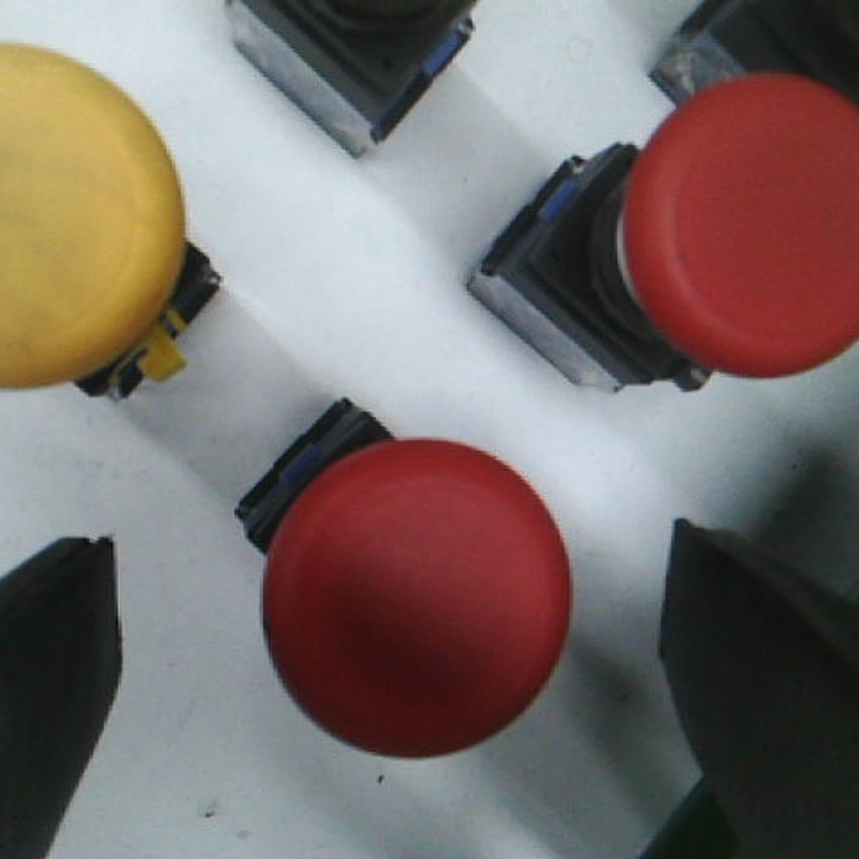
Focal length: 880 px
If the yellow button at pixel (6, 204) were picked up and set down at the red button at pixel (416, 589), which way would it have moved across the image: left or right?
Answer:
right
Does the width of the red button at pixel (416, 589) fall short of 60 mm? Write 1 for yes and 0 for no.
Answer:
1
As seen in the frame, should the red button at pixel (416, 589) be carried up or down to reach the yellow button at pixel (6, 204)?
Answer:
up
